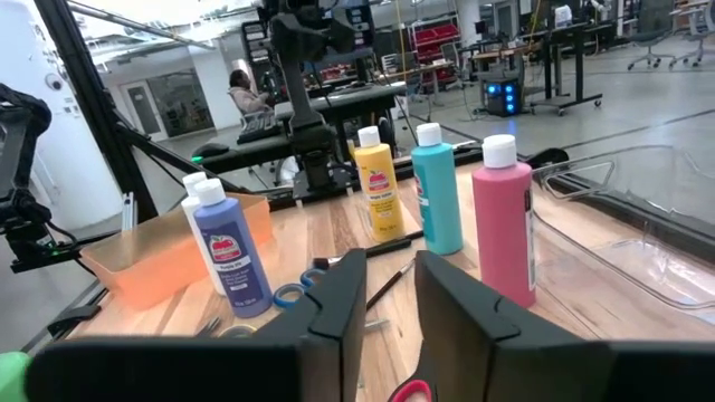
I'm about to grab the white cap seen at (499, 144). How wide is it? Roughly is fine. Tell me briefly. Close to 3 centimetres.
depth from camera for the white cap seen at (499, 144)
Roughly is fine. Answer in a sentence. The white cap seen at (499, 144) sits about 30 centimetres away.
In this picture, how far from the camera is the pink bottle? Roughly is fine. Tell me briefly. Maybe 30 centimetres.
